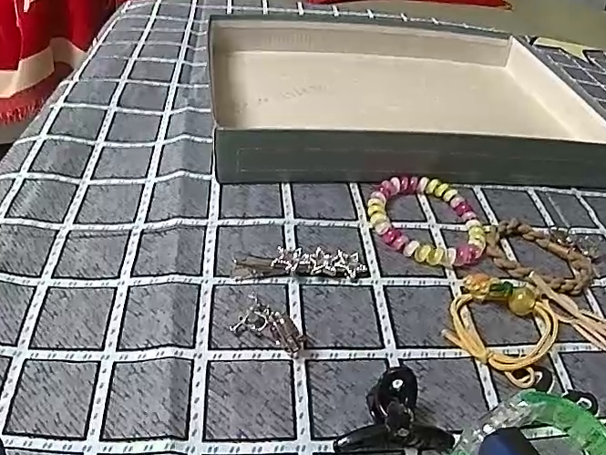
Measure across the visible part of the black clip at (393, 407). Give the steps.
Real span ≈ 3.0 cm
Endpoints: (393, 368), (394, 450)
Apparent span = sqrt((394 - 393)^2 + (450 - 368)^2) = 82 px
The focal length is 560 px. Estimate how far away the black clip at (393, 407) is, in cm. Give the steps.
Depth = focal length * real span / apparent span = 560 * 3.0 / 82 = 20.5 cm
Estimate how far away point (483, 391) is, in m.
0.21
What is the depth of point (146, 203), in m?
0.31
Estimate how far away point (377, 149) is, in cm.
30.2
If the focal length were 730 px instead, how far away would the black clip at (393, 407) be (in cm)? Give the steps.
Depth = focal length * real span / apparent span = 730 * 3.0 / 82 = 26.7 cm
